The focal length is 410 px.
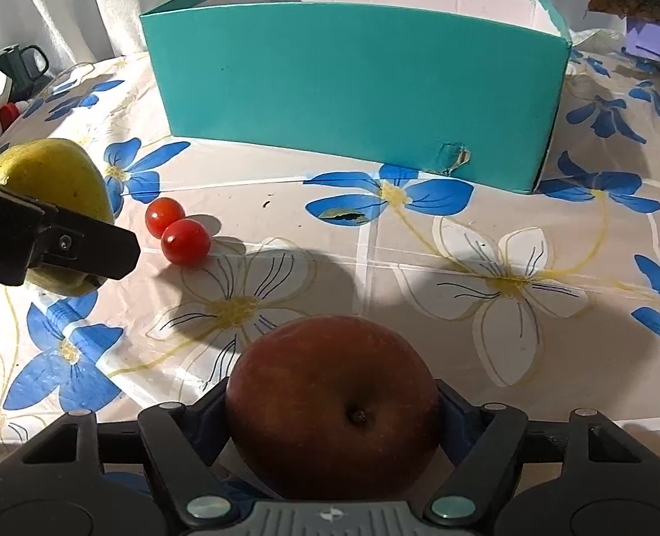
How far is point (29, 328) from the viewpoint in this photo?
19.6 centimetres

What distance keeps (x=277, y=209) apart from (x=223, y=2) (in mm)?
244

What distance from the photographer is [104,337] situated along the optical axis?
0.192 metres

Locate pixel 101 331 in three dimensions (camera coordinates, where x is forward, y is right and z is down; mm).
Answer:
(195, -121, 32)

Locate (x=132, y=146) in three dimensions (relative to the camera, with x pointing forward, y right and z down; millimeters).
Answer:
(321, -171, -107)

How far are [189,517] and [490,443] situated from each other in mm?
58

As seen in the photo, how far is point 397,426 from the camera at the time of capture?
0.099m

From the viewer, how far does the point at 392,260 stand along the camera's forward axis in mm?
217

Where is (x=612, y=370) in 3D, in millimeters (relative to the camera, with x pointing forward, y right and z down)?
(163, 137, 48)

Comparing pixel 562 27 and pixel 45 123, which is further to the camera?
pixel 45 123

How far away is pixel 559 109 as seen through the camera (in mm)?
332

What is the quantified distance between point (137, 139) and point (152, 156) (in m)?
0.044

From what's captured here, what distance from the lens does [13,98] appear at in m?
0.461

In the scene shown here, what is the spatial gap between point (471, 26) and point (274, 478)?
0.729 feet

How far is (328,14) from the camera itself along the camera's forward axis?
0.207 m

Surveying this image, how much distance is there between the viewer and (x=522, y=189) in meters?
0.248

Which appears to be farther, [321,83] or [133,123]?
[133,123]

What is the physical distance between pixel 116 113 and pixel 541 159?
0.382m

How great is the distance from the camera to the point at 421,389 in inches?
4.19

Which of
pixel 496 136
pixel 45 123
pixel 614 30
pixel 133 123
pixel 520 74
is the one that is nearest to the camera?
pixel 520 74

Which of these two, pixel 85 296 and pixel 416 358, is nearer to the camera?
pixel 416 358

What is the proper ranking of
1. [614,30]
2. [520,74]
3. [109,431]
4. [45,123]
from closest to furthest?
[109,431] → [520,74] → [45,123] → [614,30]

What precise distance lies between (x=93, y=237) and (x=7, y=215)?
1.76 inches
